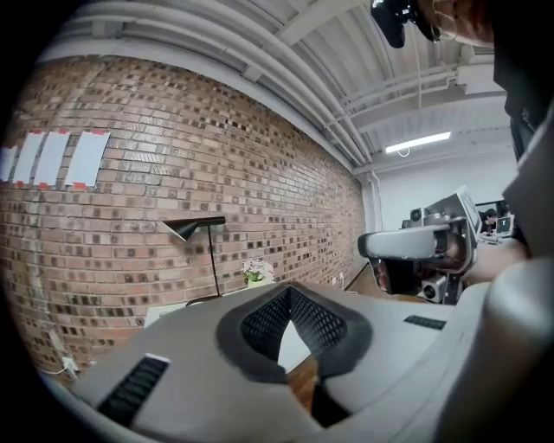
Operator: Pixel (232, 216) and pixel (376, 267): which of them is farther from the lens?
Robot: Farther: pixel (232, 216)
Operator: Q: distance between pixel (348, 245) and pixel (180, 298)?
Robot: Somewhere around 7.6 ft.
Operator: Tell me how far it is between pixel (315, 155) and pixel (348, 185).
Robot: Roughly 4.0 ft in a straight line.
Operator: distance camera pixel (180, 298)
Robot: 1.7 ft from the camera.
